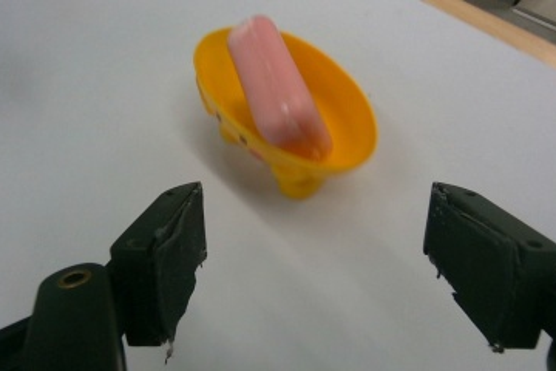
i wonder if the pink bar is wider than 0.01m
yes
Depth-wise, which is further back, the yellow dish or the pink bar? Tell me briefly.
The yellow dish, I'd say.
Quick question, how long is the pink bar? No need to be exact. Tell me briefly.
0.08m.
